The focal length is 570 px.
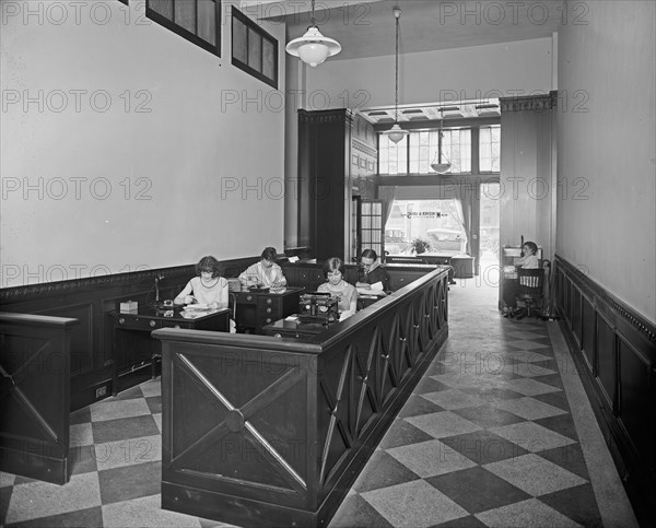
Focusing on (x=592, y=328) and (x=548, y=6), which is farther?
(x=548, y=6)

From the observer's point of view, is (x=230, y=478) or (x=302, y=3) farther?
(x=302, y=3)

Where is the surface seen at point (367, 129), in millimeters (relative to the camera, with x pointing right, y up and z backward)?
(1042, 3511, -14883)

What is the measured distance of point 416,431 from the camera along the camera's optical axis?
14.9 ft

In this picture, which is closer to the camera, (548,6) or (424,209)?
(548,6)

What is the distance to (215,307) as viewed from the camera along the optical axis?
5676 millimetres

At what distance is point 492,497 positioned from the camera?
11.3 ft

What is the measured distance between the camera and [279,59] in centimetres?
991

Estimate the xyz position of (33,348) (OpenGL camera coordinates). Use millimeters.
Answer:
(-1859, -531, -3596)

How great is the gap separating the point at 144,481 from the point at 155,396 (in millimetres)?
1997

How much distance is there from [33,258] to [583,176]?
5758mm

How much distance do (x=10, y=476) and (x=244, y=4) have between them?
288 inches

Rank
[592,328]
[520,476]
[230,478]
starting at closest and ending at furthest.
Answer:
[230,478]
[520,476]
[592,328]

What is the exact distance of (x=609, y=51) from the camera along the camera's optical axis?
189 inches

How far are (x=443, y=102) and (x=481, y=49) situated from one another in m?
1.18

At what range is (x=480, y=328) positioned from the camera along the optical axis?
9.08m

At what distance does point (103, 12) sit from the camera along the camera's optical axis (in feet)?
18.2

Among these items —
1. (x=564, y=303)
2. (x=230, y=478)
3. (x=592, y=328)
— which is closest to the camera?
(x=230, y=478)

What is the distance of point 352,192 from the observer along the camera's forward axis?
13.0 meters

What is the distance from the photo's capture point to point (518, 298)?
10.2 m

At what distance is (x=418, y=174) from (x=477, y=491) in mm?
14104

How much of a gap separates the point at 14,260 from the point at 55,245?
0.44 metres

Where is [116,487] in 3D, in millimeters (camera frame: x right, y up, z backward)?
(-1321, -1392, -3559)
